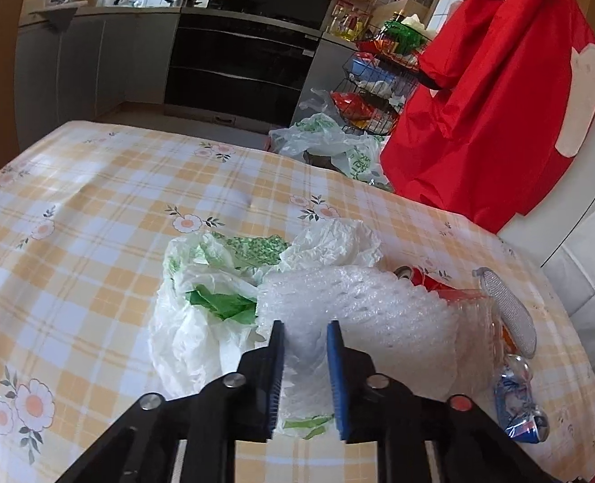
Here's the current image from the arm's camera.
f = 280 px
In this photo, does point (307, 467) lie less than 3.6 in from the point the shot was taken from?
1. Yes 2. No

2. No

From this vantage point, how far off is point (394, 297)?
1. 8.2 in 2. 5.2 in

2. 5.2 in

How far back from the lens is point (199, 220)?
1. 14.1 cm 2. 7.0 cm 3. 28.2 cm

3. 28.2 cm

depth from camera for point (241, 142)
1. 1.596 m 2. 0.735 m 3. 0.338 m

1. 1.596 m

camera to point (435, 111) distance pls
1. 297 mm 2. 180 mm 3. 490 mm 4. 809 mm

3. 490 mm

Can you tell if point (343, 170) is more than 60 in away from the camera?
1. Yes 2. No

2. No

